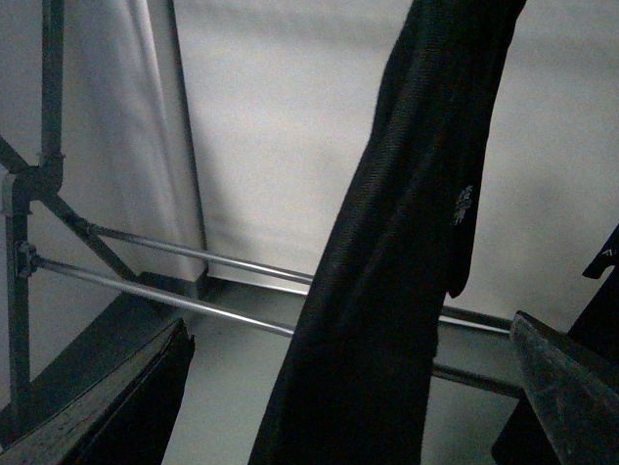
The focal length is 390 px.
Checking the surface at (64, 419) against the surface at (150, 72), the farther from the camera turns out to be the surface at (150, 72).
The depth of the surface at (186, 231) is 1380 millimetres.
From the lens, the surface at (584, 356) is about 78 millimetres away.
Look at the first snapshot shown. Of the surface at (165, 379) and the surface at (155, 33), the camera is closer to the surface at (165, 379).
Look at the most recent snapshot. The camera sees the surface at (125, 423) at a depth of 70 millimetres.
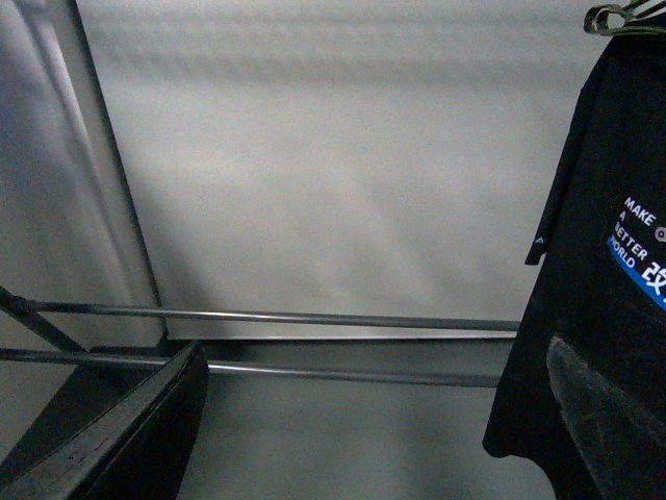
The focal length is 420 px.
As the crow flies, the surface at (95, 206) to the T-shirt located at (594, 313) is 1251 millimetres.
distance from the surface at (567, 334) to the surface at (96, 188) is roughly 1203 millimetres
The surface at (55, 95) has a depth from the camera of 1039 millimetres.
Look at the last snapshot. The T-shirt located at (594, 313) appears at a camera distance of 583 millimetres.
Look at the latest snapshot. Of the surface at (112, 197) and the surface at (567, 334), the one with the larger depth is the surface at (112, 197).
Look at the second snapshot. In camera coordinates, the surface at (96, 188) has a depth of 1166 millimetres.
